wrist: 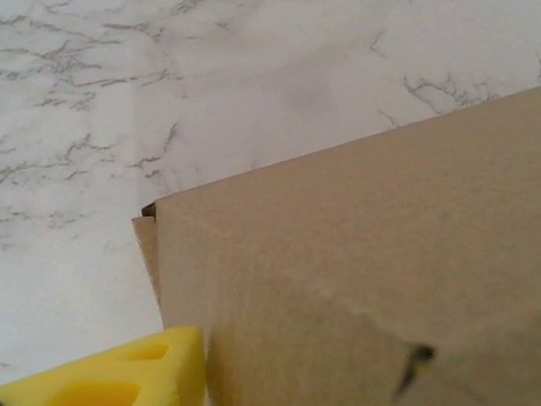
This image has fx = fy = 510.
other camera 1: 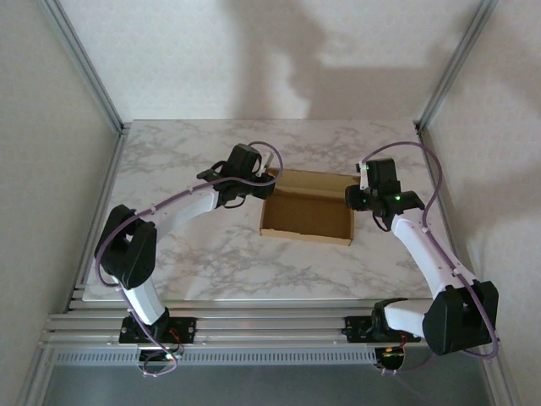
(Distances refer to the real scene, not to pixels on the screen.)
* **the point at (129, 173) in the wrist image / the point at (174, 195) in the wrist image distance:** 3.1 cm.
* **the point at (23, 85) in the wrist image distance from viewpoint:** 22.7 cm.
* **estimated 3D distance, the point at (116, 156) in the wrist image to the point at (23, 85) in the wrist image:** 5.3 cm.
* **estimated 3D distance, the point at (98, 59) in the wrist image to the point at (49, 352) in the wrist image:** 13.4 cm.
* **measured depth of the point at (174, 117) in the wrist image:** 24.0 cm.
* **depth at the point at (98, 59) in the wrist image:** 23.8 cm.
